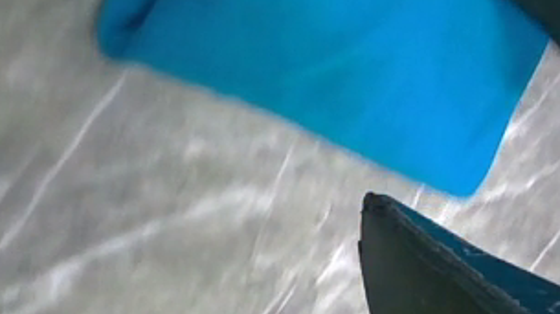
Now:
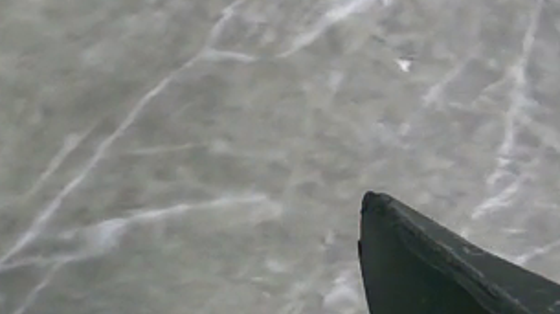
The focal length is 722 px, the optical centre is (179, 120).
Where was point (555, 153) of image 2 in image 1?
out of view
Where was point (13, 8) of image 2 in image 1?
out of view
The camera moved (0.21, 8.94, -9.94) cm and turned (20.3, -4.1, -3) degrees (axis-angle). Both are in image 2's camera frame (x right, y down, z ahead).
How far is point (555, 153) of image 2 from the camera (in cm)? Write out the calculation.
Same point in image 1: out of view, so can't triangulate
Depth by eye ≈ 44.3 cm
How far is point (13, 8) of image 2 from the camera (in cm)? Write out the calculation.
Same point in image 1: out of view, so can't triangulate
Depth by eye ≈ 29.9 cm
